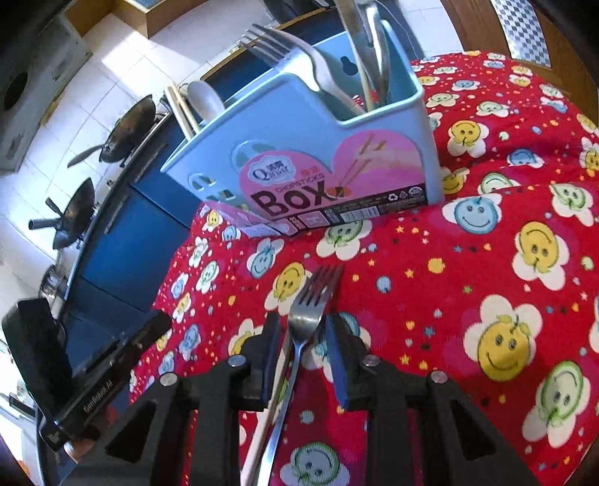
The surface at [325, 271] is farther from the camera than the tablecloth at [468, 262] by 5.0 centimeters.
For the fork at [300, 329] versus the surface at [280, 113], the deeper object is the fork at [300, 329].
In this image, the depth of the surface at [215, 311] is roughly 19.7 centimeters.
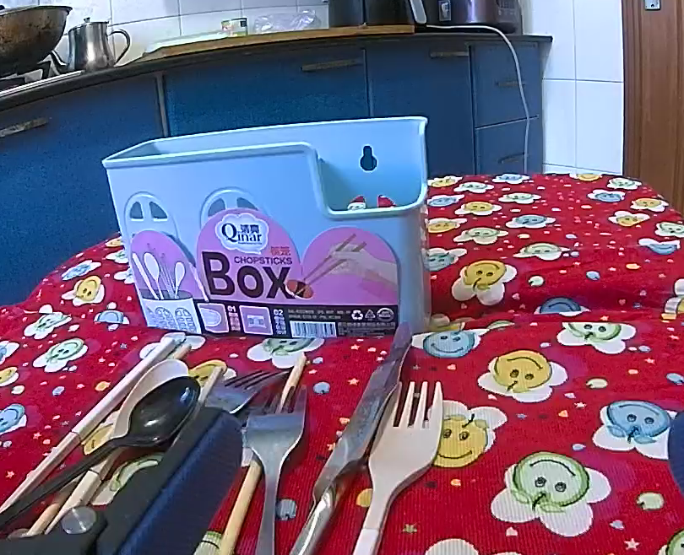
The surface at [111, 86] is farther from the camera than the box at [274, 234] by 47.8 centimeters.
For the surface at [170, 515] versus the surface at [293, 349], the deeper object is the surface at [293, 349].
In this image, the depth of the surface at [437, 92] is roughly 122.5 centimeters.
